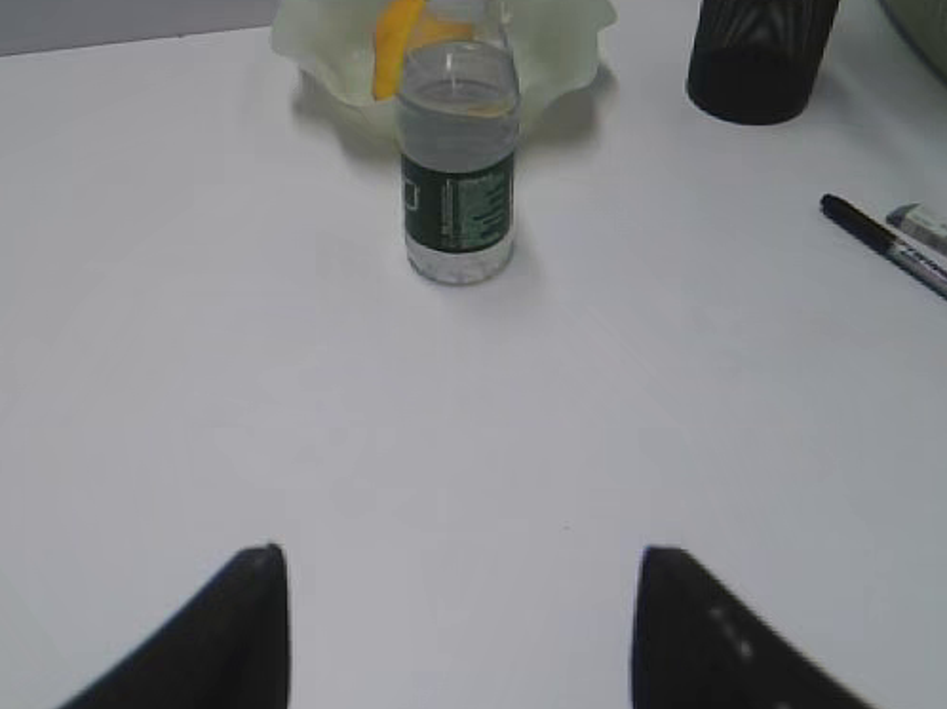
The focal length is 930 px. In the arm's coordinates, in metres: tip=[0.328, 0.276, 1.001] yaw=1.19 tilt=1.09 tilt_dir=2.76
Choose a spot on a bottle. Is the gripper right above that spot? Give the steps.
Bottle: pixel (457, 101)
Going straight down, the gripper lands: below the picture
Offset right in the picture: about 0.004 m
Offset up in the picture: about 0.314 m
Picture right, in the arm's axes = (cos(yaw), sin(yaw)) = (cos(1.19), sin(1.19)) = (0.372, 0.928)
Picture up, in the arm's axes = (-sin(yaw), cos(yaw)) = (-0.928, 0.372)
Move = offset right * picture right + offset up * picture up = 0.004 * (0.372, 0.928) + 0.314 * (-0.928, 0.372) = (-0.290, 0.121) m
New position = tip + move = (0.328, 0.276) + (-0.290, 0.121) = (0.038, 0.397) m
Distance to move = sqrt((-0.290)^2 + 0.121^2) = 0.314 m
Lined up (within 0.02 m)? 0.314 >= 0.02, so no
